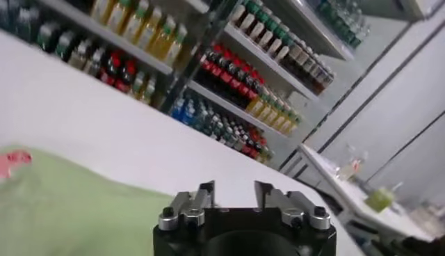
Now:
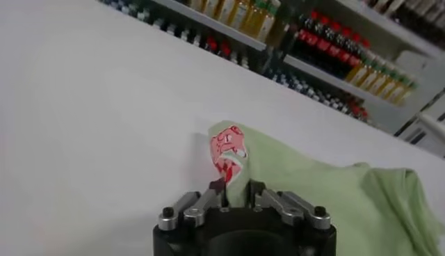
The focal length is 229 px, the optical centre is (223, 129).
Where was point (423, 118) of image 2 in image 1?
[303, 148]
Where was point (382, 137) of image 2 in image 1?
[251, 164]
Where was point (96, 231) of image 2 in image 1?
out of view
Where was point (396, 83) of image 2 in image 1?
[286, 117]
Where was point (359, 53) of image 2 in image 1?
[256, 88]
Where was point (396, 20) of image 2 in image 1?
[284, 67]
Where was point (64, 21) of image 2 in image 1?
out of view
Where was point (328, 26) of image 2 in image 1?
[231, 61]
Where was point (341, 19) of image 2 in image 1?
[244, 57]
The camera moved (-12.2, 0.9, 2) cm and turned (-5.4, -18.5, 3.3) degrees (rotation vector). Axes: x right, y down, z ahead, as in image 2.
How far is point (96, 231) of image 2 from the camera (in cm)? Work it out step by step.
In image 1: out of view, so can't triangulate
Depth by eye ≈ 17.6 cm
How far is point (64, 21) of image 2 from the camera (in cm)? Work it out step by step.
In image 1: out of view, so can't triangulate
Depth by eye ≈ 35.3 cm
